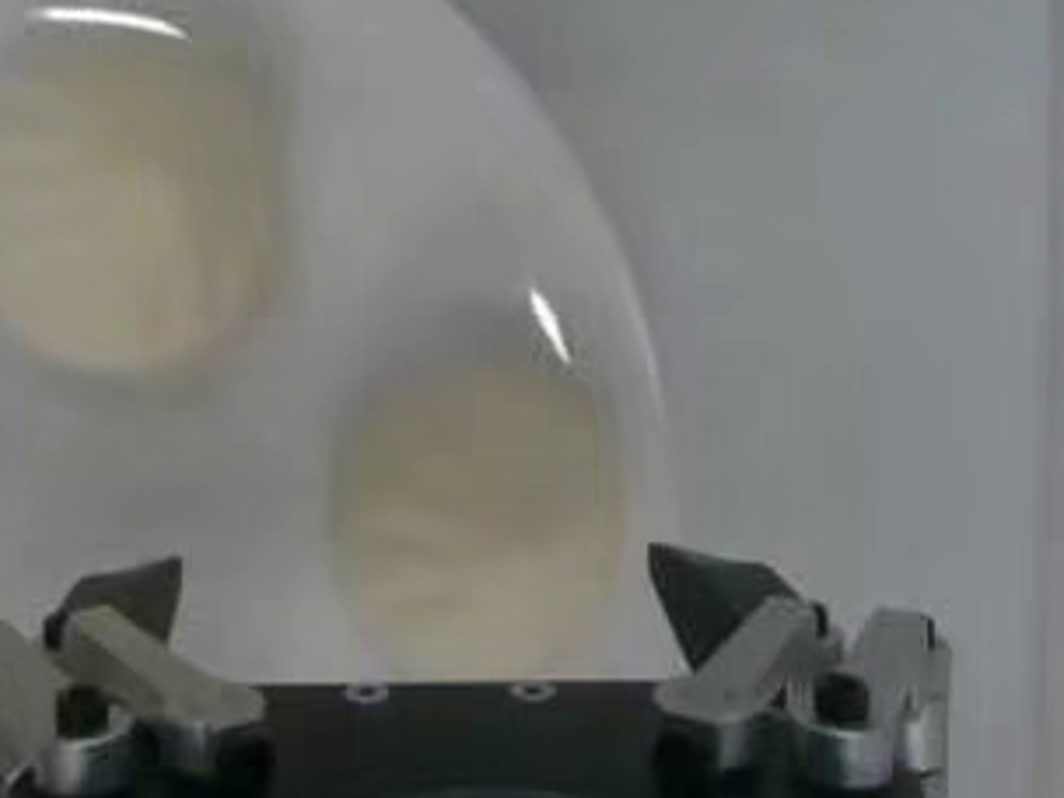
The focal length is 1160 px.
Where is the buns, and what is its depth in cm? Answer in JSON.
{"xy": [117, 194], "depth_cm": 29.3}
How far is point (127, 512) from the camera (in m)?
0.290
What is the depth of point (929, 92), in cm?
43.1
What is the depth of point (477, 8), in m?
0.348
